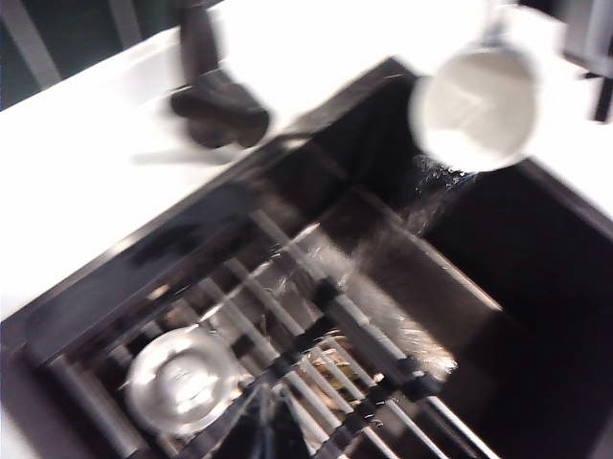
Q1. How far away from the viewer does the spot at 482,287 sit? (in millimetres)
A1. 608 mm

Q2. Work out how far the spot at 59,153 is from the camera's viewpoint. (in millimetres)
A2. 384 mm

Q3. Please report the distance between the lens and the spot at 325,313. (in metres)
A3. 0.410 m

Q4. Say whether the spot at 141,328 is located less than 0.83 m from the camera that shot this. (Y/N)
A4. Y

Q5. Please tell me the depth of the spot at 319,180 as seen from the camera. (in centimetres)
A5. 53.3 cm

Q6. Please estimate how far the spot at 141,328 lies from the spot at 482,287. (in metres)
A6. 0.446 m

